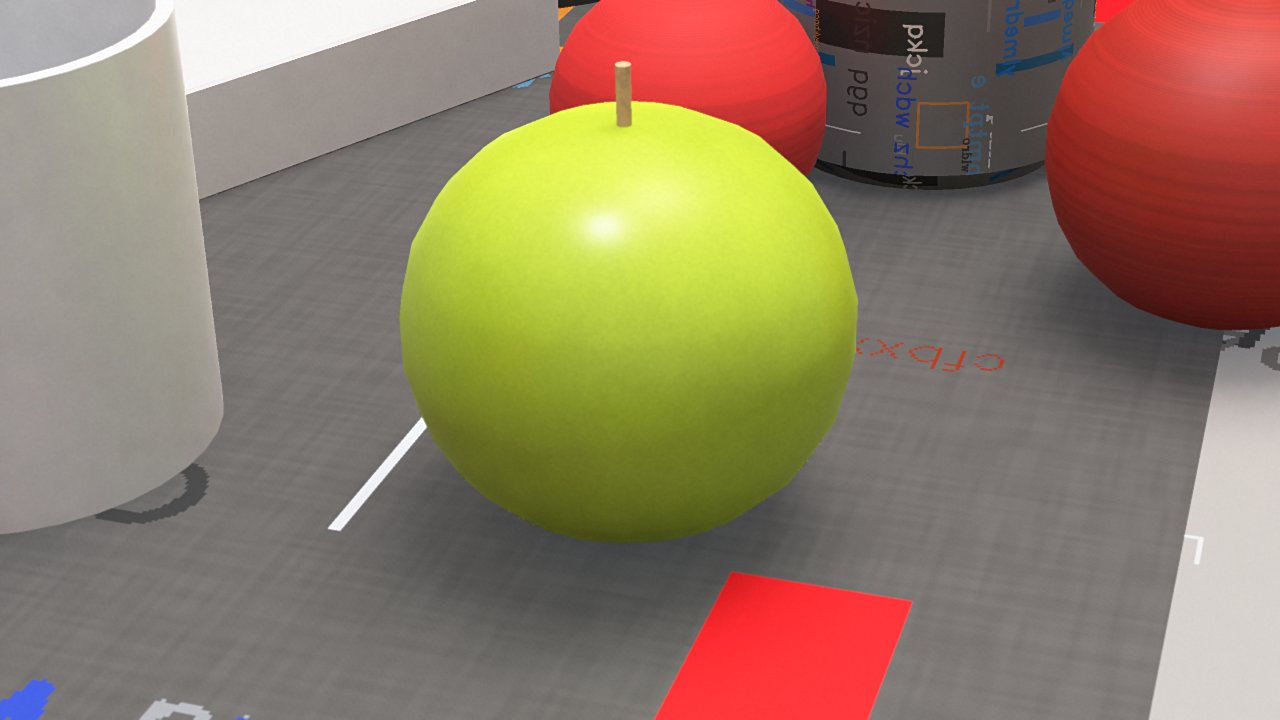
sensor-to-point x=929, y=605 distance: 34.7 cm
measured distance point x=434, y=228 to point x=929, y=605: 10.0 cm
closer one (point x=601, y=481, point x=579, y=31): point x=601, y=481
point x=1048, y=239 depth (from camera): 47.0 cm
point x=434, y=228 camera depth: 34.4 cm
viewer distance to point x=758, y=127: 44.3 cm
